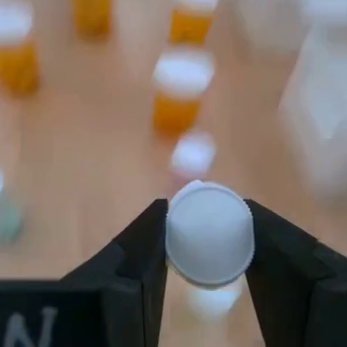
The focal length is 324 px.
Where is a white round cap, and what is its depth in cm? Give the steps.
Location: (209, 233)
Endpoints: (210, 182), (210, 289)
Apparent span = 289 - 182 = 107 px
Physical span: about 3.1 cm
Depth = focal length * physical span / apparent span = 324 * 3.1 / 107 = 9.4 cm
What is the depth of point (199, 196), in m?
0.097
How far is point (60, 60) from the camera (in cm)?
35.3
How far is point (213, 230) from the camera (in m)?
0.093
